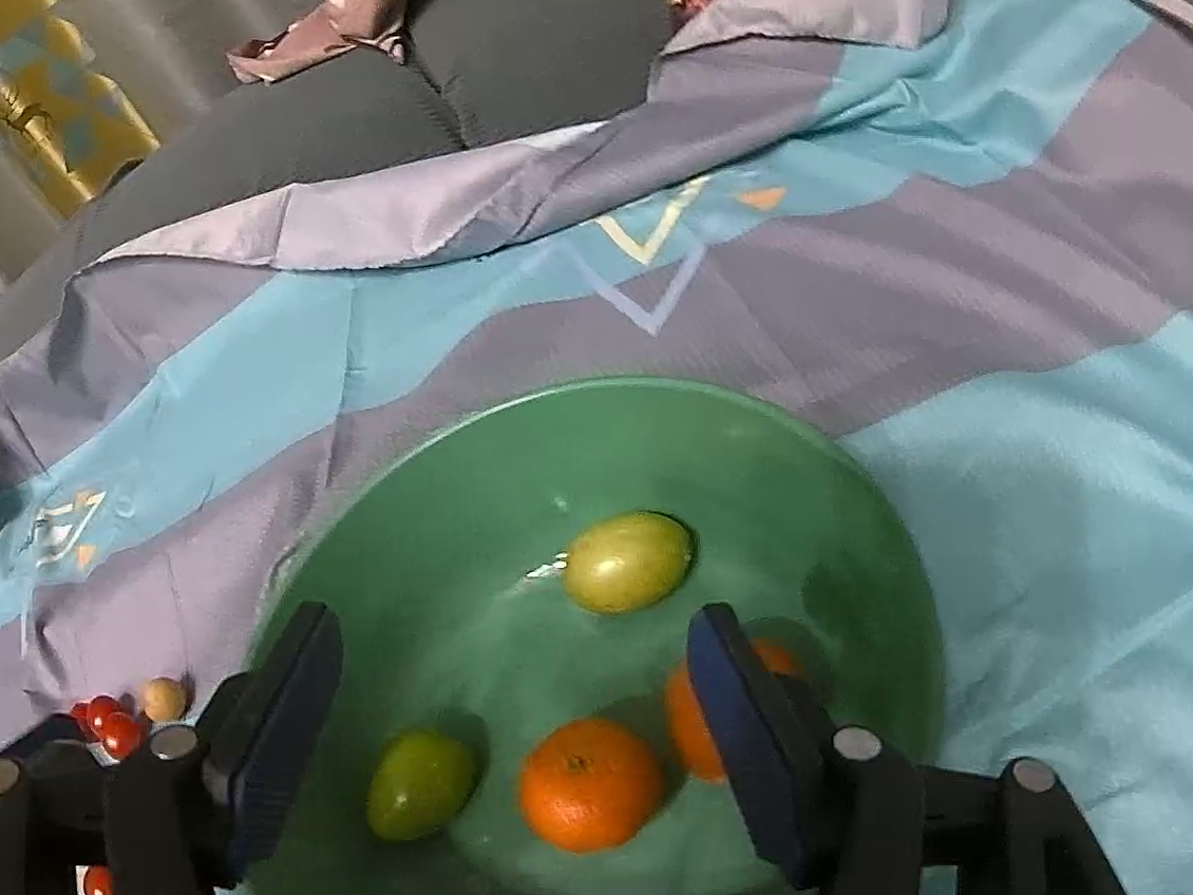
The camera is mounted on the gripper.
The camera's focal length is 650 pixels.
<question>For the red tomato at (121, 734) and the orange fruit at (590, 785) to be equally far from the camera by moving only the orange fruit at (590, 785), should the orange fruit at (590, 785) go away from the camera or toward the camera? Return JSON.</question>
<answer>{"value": "away from the camera"}</answer>
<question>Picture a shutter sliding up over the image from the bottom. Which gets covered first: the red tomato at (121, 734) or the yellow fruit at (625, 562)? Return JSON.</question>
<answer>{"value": "the red tomato"}</answer>
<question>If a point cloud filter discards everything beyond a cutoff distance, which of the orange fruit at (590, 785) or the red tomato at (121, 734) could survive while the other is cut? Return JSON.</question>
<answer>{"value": "the orange fruit"}</answer>
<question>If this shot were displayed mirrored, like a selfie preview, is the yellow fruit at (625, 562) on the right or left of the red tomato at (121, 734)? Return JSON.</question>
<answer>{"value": "left"}</answer>
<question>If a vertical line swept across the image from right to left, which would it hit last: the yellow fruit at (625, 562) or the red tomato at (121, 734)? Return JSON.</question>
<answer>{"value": "the red tomato"}</answer>
